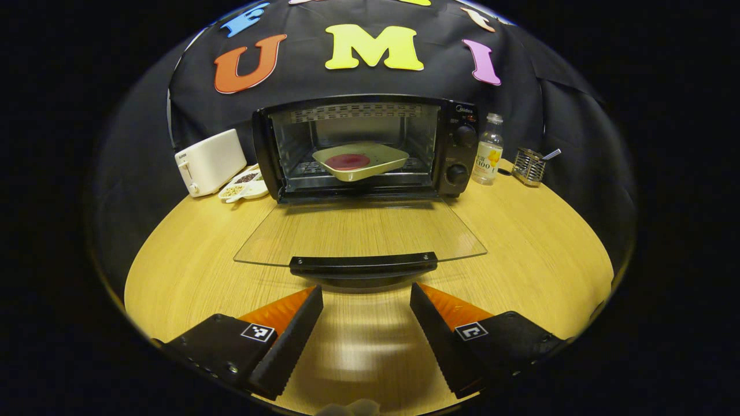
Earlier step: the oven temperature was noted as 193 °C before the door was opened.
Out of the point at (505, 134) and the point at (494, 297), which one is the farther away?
The point at (505, 134)
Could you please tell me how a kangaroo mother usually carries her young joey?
A kangaroo mother carries her joey in a pouch on her belly.
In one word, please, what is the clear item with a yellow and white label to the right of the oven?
Bottle
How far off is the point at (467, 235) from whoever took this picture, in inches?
8.8 inches
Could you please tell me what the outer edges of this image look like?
Black, with a rounded fisheye border
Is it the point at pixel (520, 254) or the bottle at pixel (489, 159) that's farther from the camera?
The bottle
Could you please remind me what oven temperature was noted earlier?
193 °C
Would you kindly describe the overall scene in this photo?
A black toaster oven sits on a light wooden table with its glass door folded open and a shallow dish inside. A white appliance, a clear bottle and a metal holder stand nearby, with colorful letters on a dark cloth backdrop. Two black and orange gripper fingers reach in from the bottom of the view.
